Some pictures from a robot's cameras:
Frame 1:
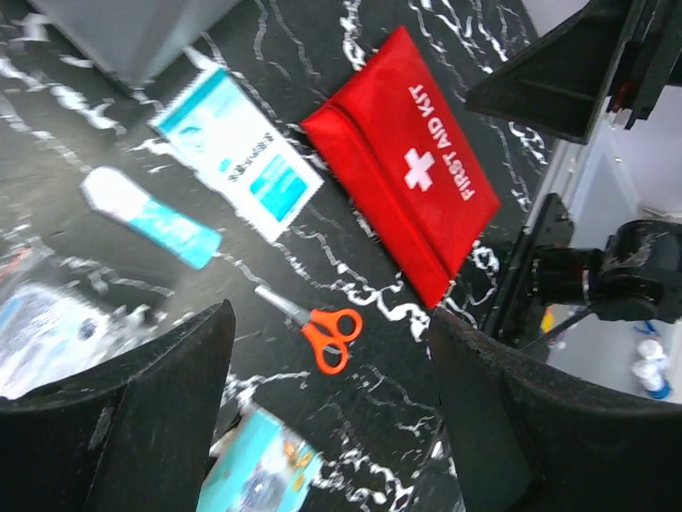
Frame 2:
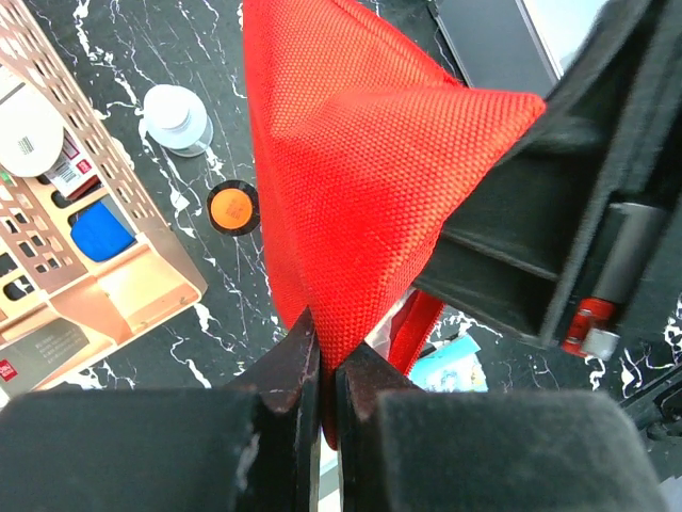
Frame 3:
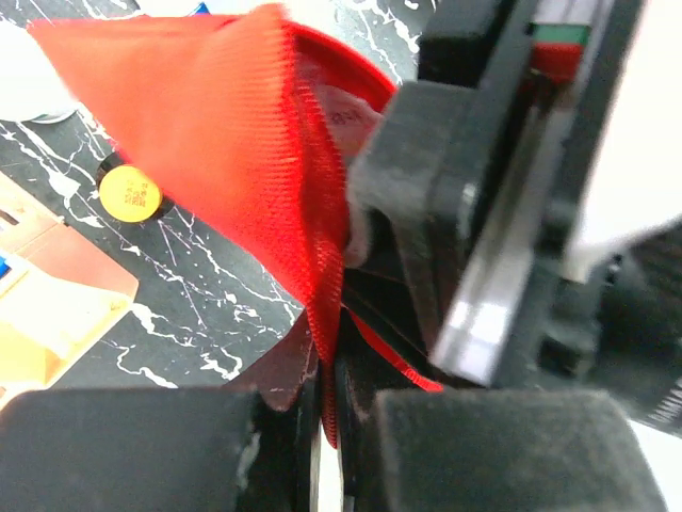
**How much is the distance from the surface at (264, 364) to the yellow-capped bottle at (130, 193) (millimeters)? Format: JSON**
{"estimate_mm": 158}

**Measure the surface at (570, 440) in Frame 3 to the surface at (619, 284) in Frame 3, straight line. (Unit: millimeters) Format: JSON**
{"estimate_mm": 46}

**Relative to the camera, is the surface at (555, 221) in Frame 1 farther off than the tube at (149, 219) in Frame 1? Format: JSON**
{"estimate": true}

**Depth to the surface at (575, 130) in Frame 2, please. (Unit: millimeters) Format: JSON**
{"estimate_mm": 111}

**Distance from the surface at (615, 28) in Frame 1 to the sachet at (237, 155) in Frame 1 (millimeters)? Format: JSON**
{"estimate_mm": 214}

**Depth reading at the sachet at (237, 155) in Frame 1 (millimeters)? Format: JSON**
{"estimate_mm": 258}

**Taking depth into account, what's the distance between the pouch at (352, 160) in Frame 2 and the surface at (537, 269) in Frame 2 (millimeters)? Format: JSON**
{"estimate_mm": 67}

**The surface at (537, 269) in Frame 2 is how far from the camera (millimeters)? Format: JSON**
{"estimate_mm": 126}

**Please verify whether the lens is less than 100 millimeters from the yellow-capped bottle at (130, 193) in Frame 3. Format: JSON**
{"estimate": false}

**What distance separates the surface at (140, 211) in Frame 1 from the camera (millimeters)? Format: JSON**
{"estimate_mm": 224}

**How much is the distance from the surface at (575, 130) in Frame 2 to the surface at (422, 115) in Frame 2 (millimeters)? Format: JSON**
{"estimate_mm": 44}

